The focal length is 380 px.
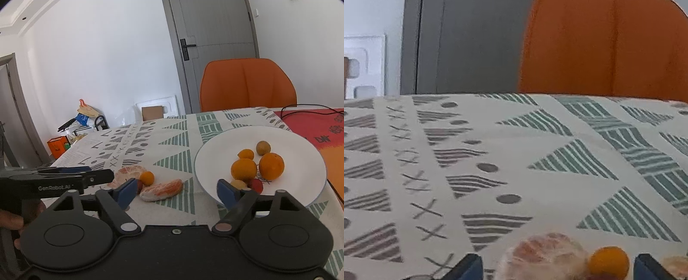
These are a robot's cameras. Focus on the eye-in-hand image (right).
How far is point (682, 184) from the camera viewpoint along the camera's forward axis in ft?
1.113

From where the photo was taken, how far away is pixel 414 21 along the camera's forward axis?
59.85 inches

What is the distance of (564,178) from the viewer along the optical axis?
0.321 meters

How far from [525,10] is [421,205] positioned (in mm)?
1521

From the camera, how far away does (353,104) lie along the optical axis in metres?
0.408

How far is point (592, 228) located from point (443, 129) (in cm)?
18.5

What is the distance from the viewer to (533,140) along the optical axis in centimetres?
37.6

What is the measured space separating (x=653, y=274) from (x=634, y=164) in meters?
0.259

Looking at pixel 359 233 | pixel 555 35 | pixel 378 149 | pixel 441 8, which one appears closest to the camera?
pixel 359 233

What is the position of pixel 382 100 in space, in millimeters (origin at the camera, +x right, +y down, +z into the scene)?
(-156, -48, 429)

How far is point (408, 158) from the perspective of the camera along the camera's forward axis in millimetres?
320

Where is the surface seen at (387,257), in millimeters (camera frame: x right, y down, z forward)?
(-80, 70, 217)

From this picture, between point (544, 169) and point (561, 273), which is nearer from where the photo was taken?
point (561, 273)

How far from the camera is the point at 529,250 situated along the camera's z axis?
21.9 centimetres

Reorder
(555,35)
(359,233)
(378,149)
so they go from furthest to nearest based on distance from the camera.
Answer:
(555,35)
(378,149)
(359,233)

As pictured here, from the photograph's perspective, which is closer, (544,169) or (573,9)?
(544,169)

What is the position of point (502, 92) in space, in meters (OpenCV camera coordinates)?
(-0.064, -0.223, 1.790)

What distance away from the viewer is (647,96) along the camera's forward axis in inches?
32.29

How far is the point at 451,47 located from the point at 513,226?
1.467 metres

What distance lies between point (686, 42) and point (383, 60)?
1205 millimetres

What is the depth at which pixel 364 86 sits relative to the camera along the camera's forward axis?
61.08 inches

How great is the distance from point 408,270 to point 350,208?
7.3 centimetres
